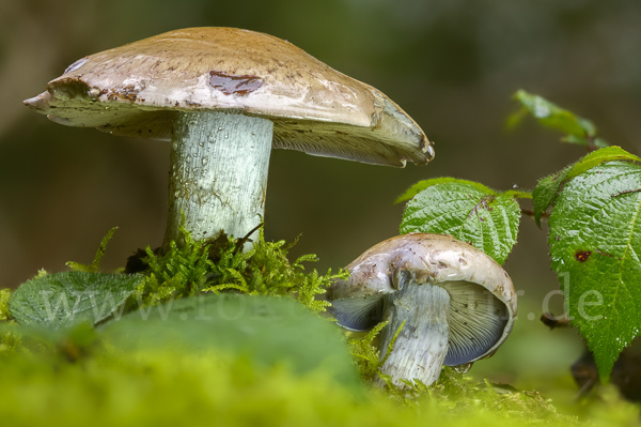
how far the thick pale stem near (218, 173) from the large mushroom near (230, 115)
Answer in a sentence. The vector from the thick pale stem near (218, 173) to the large mushroom near (230, 115) has a length of 1.5 cm.
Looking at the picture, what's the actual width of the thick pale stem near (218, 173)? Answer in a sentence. Side to side, the width of the thick pale stem near (218, 173) is about 2.5 cm.
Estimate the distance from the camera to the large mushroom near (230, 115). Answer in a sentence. The estimated depth of the large mushroom near (230, 115) from the camera is 17.0 cm.
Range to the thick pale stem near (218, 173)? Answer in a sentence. The range from the camera to the thick pale stem near (218, 173) is 17.1 cm.
